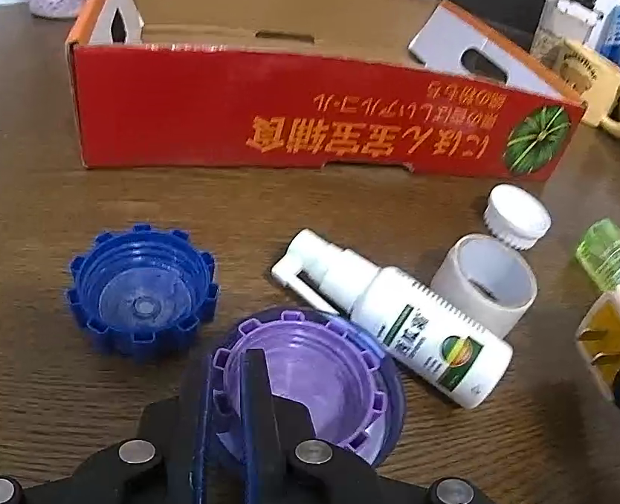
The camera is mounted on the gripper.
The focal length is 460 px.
Would you say the spot at pixel (308, 159) is behind the spot at pixel (142, 263), depth-wise, from the camera's view? Return JSON. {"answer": true}
Looking at this photo, what's the depth of the spot at pixel (420, 372)? (Unit: m) Return JSON. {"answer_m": 0.158}
For the spot at pixel (551, 85) and the spot at pixel (366, 496), how much farther from the camera is the first? (Unit: m) Return JSON. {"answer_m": 0.227}
Determine whether the spot at pixel (278, 502) is positioned farther from the camera than the spot at pixel (353, 334). Return JSON. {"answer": false}
What's the 3D distance the spot at pixel (420, 372) to the spot at pixel (366, 496)? (Unit: m) Return JSON. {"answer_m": 0.093}
What distance is there between the spot at pixel (353, 334) and the spot at pixel (308, 159)? (Unit: m) Return JSON. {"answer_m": 0.124}
